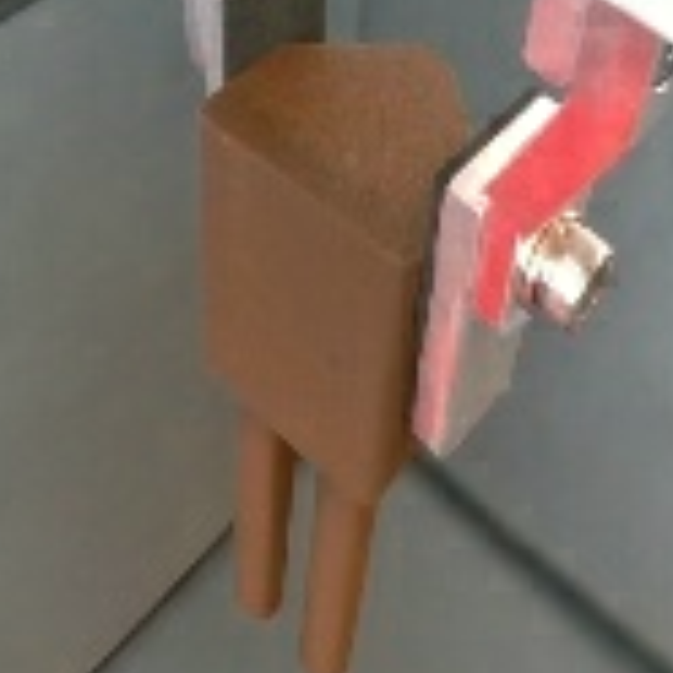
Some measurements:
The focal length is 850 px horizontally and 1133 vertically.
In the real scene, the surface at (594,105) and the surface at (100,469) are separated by 330 millimetres, point to point.
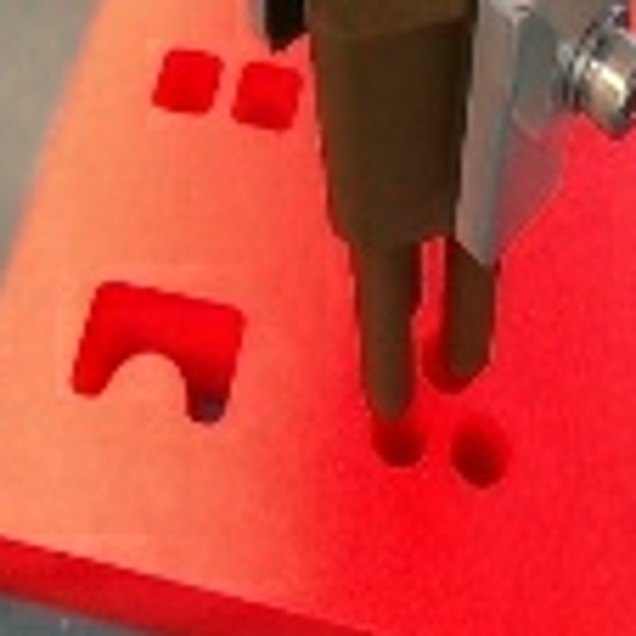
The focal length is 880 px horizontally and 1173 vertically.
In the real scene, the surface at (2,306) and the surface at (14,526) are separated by 48 millimetres, point to point.
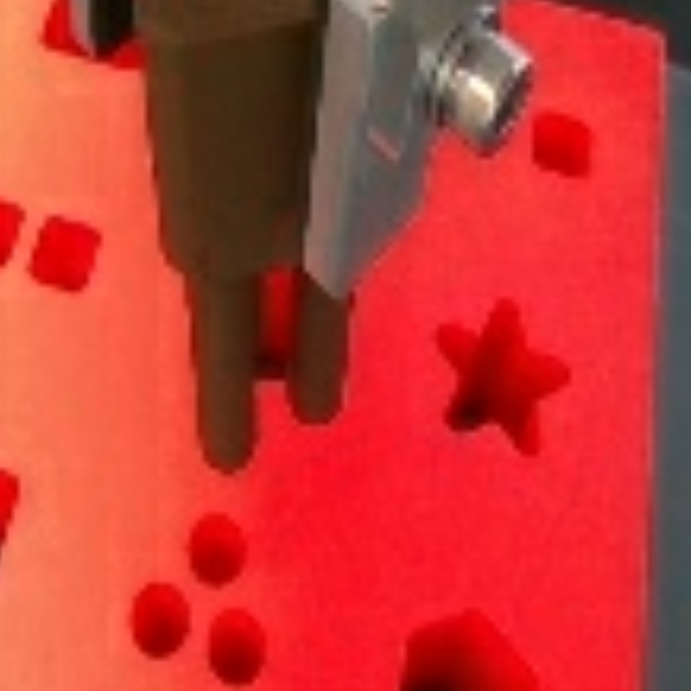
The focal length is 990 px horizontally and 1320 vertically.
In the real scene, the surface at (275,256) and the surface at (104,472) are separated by 134 millimetres, point to point.
